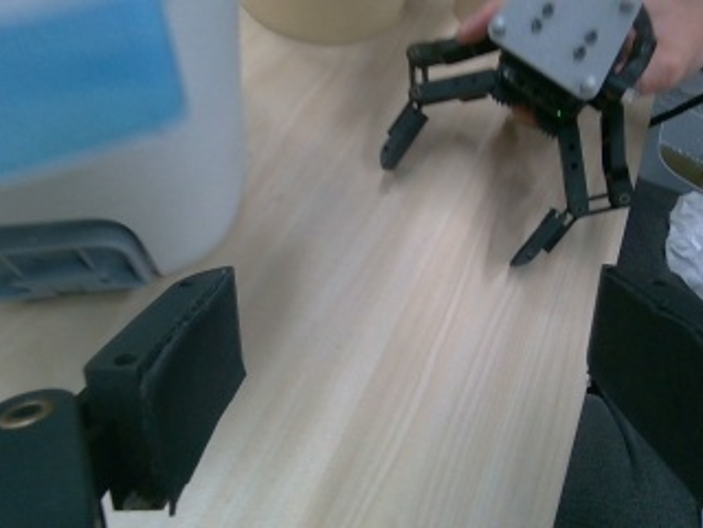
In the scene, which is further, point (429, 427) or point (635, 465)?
point (635, 465)

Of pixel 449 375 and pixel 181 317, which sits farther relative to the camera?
pixel 449 375

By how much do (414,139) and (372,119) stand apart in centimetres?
4.3

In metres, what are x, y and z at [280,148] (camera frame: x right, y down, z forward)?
(-0.044, -0.071, 0.297)

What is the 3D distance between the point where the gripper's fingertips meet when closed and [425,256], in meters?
0.167

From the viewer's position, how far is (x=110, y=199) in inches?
7.13

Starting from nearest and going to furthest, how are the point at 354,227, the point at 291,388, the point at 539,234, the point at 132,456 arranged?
the point at 132,456
the point at 291,388
the point at 539,234
the point at 354,227

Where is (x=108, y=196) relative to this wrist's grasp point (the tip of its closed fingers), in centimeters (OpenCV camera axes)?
(-10.4, -3.2, 6.7)

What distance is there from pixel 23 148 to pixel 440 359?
0.215 metres

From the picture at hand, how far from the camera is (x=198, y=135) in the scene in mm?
189

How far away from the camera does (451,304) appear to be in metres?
0.265

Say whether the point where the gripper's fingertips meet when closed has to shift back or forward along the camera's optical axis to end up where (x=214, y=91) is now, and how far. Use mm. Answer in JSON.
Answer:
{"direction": "forward", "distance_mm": 73}

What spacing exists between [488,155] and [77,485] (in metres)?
0.313

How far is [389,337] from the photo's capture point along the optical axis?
0.252m

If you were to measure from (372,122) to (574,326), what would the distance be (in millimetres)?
181

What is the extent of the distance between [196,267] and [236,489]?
11.1cm

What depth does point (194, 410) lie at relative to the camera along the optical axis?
7.5 cm

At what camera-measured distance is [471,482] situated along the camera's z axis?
22.4cm

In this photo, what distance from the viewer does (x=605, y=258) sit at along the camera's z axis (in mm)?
295

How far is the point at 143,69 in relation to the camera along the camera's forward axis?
70mm

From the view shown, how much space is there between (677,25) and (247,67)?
0.254 meters

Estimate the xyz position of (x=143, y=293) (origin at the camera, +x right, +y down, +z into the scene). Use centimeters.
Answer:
(-10.4, 1.5, 24.4)

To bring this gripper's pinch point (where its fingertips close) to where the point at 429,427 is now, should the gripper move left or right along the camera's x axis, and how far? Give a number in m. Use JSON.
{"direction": "right", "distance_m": 0.025}

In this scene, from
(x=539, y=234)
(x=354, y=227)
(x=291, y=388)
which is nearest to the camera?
(x=291, y=388)

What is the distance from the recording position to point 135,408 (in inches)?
2.41

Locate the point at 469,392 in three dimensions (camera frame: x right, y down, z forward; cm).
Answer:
(6.1, 6.6, 24.4)

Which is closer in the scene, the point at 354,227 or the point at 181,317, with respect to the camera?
the point at 181,317
